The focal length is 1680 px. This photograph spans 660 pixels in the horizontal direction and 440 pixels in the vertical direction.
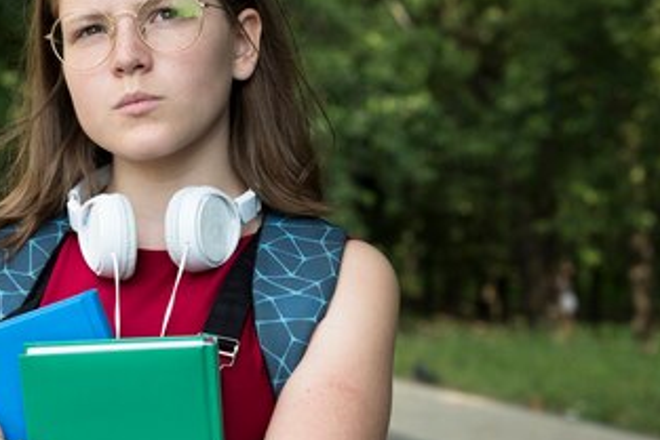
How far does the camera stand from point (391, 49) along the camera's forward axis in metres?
24.0

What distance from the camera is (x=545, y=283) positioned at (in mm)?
31824

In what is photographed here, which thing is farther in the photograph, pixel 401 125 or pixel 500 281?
pixel 500 281

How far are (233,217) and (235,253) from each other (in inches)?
1.8

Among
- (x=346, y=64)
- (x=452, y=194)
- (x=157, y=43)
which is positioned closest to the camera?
(x=157, y=43)

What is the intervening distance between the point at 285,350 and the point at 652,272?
121 feet

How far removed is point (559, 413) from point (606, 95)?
14.3m

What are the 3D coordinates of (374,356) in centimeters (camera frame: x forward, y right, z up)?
(170, 4, -14)

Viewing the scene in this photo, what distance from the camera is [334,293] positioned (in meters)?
1.71

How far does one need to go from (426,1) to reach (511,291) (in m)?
23.7

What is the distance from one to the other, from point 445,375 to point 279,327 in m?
13.6

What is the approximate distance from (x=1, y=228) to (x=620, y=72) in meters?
24.9

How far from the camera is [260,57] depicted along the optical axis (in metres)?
1.89

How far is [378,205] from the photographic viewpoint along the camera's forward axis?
3157cm

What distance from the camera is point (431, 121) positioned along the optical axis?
24218 millimetres

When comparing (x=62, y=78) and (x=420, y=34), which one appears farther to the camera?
(x=420, y=34)

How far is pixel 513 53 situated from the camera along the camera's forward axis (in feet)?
89.8

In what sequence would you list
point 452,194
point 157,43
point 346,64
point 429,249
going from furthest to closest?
1. point 429,249
2. point 452,194
3. point 346,64
4. point 157,43

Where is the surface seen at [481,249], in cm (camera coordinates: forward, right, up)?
(4294, 389, -75)

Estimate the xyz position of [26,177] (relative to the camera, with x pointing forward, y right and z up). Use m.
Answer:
(1.91, -0.34, 0.05)

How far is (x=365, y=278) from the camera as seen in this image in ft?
5.70

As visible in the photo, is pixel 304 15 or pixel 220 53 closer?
pixel 220 53

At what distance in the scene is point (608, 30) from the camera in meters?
24.8
